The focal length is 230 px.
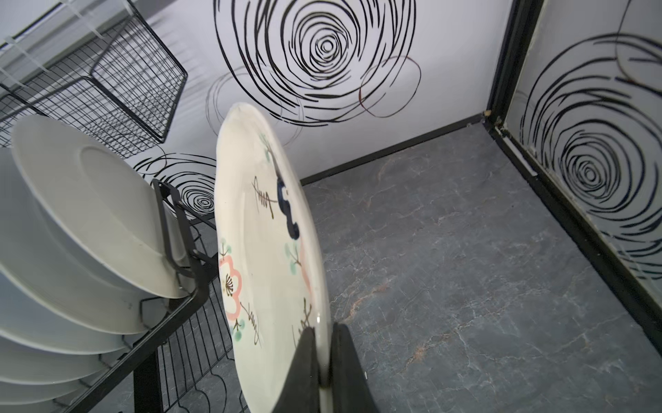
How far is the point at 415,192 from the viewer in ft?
1.512

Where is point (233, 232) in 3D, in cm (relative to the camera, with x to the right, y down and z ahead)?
(-7.6, 2.1, 19.6)

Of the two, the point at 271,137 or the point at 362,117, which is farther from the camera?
the point at 362,117

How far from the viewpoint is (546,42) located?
0.362m

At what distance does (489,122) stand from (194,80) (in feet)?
1.965

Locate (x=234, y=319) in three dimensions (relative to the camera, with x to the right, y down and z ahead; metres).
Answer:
(-0.073, 0.088, 0.192)

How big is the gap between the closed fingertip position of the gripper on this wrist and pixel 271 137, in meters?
0.089

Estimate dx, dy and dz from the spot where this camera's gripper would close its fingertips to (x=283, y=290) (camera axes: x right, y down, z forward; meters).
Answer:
(-0.023, -0.002, 0.046)

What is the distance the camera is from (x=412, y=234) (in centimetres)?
42.1

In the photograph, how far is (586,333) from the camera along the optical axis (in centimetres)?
28.4

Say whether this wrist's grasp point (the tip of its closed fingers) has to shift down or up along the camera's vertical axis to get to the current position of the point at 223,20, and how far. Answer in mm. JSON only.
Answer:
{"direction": "up", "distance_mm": 316}

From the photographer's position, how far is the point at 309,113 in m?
0.489

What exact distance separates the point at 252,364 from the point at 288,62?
1.386ft

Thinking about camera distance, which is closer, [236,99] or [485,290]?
[485,290]

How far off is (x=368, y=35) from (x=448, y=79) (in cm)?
18.8

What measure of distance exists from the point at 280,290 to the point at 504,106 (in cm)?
57.7

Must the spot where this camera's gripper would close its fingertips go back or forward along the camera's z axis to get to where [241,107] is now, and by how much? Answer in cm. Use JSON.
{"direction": "forward", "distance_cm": 6.9}

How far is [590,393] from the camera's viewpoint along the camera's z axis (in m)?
0.261

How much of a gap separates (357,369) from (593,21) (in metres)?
0.475

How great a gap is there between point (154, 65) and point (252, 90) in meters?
0.152

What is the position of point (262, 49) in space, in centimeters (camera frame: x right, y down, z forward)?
(-10.3, -24.7, 39.0)

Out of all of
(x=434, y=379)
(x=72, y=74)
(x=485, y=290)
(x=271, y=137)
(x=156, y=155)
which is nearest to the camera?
(x=271, y=137)

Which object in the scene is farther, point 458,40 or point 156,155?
point 156,155

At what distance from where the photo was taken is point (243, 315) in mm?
183

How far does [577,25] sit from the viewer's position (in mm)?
311

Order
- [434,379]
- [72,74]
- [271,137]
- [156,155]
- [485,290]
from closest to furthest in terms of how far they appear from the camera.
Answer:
[271,137]
[434,379]
[485,290]
[72,74]
[156,155]

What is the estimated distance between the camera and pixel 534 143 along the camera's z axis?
1.448ft
